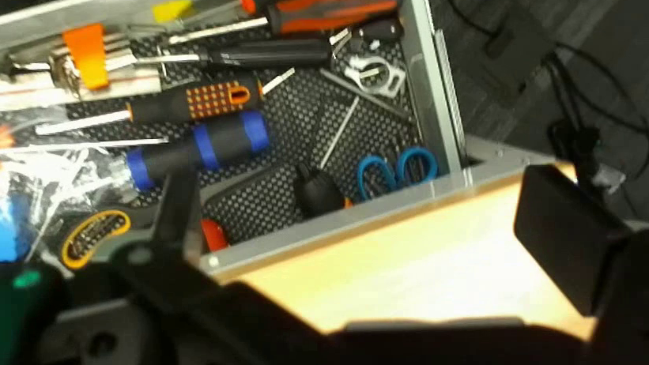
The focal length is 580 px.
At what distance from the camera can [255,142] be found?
1.597 feet

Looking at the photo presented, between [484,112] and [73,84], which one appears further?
[484,112]

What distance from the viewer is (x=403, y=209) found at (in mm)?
433

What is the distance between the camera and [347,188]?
21.02 inches

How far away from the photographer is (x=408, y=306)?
441mm

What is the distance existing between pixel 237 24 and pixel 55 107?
0.163 meters

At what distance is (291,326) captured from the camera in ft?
0.270

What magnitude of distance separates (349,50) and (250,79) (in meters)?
0.092

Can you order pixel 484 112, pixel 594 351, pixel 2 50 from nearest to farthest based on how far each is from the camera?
pixel 594 351
pixel 2 50
pixel 484 112

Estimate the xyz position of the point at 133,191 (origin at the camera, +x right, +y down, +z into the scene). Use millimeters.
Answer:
(-159, 8, 470)

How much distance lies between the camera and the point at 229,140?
0.479 m

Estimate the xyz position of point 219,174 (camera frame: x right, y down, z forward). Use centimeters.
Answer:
(-9.3, -0.7, 50.5)

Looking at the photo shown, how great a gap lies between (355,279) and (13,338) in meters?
0.356

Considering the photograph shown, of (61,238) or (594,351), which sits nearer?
(594,351)

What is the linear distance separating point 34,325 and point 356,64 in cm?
44.7

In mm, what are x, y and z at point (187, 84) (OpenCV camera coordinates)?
(-114, -81, 473)

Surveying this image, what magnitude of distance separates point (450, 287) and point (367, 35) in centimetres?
21.9

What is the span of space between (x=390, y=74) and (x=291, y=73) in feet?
0.294

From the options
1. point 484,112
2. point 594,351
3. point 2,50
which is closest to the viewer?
point 594,351

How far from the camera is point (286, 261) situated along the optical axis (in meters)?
0.422

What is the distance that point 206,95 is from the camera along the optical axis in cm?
47.6

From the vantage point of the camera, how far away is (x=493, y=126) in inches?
49.21
